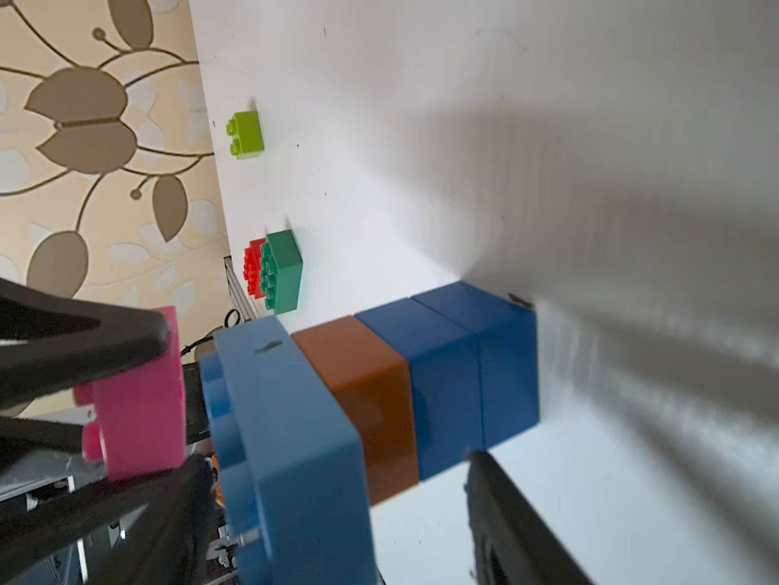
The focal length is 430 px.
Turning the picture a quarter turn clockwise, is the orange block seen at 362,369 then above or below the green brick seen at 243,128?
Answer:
below
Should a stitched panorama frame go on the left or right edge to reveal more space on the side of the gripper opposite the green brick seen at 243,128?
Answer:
right
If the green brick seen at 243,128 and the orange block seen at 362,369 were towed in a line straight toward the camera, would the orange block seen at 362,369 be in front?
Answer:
yes
